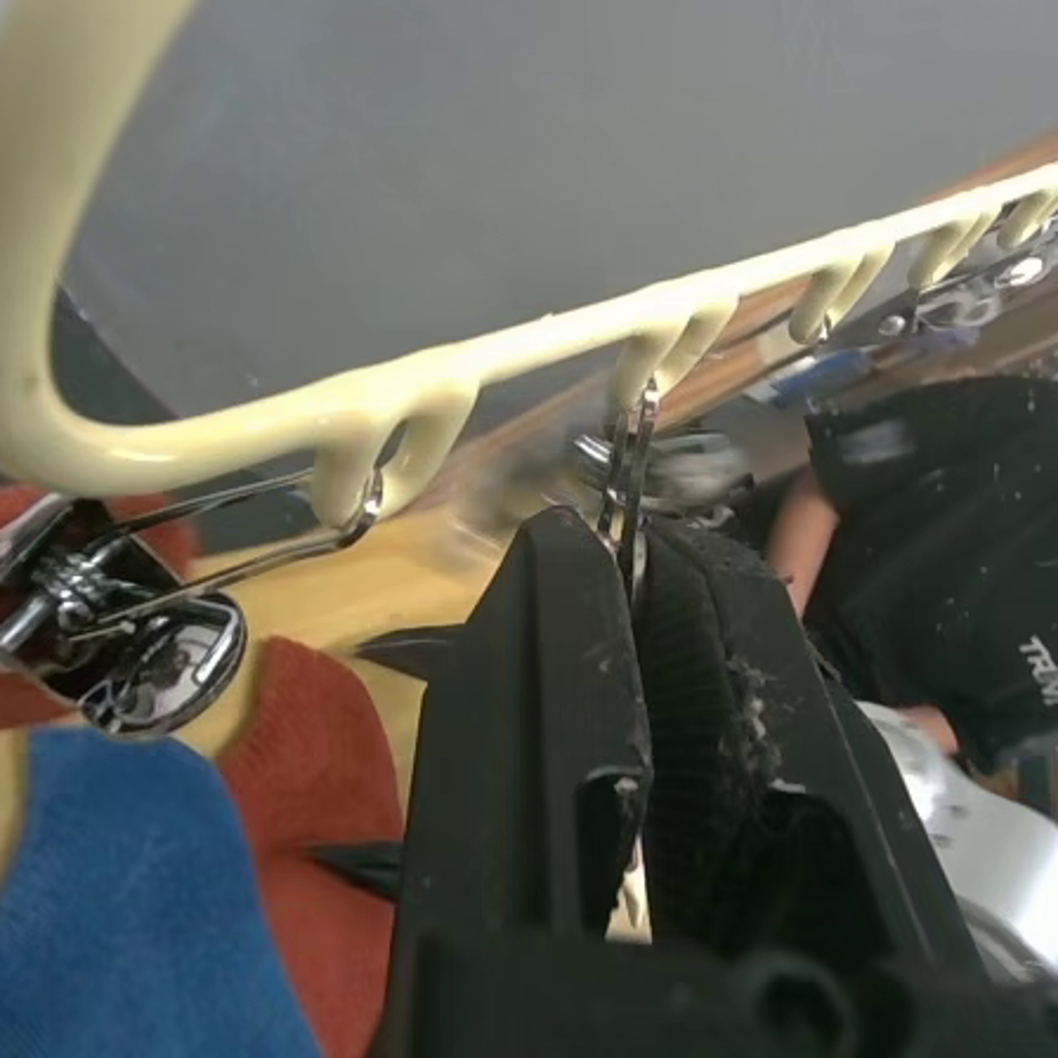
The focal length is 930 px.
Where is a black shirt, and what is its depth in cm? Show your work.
Pixel: (990, 565)
Endpoints: (928, 388), (1046, 742)
Apparent span = sqrt((1046 - 928)^2 + (742 - 388)^2) = 373 px
True span ≈ 38.7 cm
Depth = focal length * true span / apparent span = 930 * 38.7 / 373 = 96.5 cm
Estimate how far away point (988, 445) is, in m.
0.94
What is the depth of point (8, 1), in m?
0.07
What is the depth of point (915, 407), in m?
0.96
